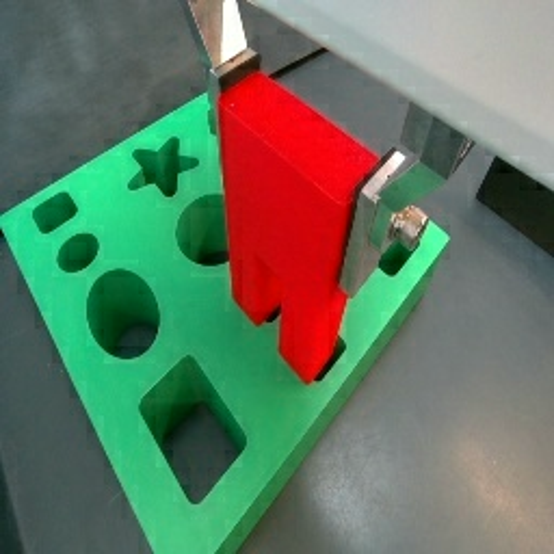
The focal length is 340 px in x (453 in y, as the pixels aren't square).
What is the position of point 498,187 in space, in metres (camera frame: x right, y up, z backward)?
(0.212, 0.064, -0.312)

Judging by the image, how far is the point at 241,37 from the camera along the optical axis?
5.37 inches

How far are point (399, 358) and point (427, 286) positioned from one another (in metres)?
0.05

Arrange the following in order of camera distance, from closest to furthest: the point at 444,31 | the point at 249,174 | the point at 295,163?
the point at 444,31 < the point at 295,163 < the point at 249,174

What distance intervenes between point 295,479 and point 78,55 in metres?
0.34

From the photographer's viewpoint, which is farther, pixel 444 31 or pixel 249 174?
pixel 249 174

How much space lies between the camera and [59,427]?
0.22 metres

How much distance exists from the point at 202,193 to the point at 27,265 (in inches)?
4.78

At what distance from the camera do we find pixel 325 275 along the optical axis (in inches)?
5.14

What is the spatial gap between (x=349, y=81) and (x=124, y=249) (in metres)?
0.34

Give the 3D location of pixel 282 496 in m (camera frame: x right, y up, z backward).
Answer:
(0.007, -0.100, -0.206)

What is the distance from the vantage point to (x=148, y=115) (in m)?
0.35

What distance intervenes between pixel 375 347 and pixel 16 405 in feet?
0.80

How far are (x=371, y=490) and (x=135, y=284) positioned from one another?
18.1 centimetres

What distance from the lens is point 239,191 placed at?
14.8 centimetres

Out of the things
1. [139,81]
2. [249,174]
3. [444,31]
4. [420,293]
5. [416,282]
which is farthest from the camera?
[139,81]

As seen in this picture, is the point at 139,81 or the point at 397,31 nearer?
the point at 397,31

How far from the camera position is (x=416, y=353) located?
25.2 centimetres

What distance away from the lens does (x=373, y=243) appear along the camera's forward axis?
113mm

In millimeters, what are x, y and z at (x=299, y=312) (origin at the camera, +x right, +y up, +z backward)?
(14, -12, -157)

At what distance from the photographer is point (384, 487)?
0.685ft

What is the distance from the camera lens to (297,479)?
211 millimetres

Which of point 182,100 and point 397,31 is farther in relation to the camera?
point 182,100
